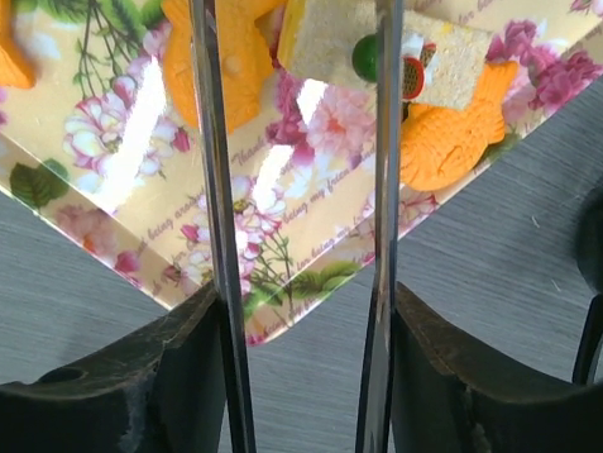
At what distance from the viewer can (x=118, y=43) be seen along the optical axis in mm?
172

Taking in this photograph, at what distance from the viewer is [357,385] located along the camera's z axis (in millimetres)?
276

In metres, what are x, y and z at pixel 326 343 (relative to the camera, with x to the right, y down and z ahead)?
(0.013, 0.061, 0.257)

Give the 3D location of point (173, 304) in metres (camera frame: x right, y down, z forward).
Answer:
(-0.054, 0.033, 0.211)

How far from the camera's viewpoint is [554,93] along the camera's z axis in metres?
0.200

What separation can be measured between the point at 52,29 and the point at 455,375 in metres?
0.167

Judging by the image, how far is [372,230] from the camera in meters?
0.220

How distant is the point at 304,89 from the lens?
0.190m

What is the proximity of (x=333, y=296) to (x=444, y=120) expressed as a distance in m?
0.101

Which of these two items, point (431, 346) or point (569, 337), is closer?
point (431, 346)

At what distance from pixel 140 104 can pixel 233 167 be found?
42 mm

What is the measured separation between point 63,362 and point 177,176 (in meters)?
0.111

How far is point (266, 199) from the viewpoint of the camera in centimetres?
21.0

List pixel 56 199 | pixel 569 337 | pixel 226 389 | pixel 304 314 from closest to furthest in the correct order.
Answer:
pixel 226 389 → pixel 56 199 → pixel 304 314 → pixel 569 337

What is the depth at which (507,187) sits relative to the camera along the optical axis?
9.15 inches

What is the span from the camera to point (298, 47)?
0.493ft

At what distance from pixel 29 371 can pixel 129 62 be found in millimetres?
153

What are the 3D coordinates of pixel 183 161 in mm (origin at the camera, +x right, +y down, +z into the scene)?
(-46, -26, 196)

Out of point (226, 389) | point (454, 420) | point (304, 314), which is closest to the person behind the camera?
point (454, 420)

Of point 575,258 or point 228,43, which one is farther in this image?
point 575,258

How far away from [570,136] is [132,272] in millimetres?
204

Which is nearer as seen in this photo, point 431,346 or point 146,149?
point 431,346

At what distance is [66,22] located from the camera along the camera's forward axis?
16.7 cm
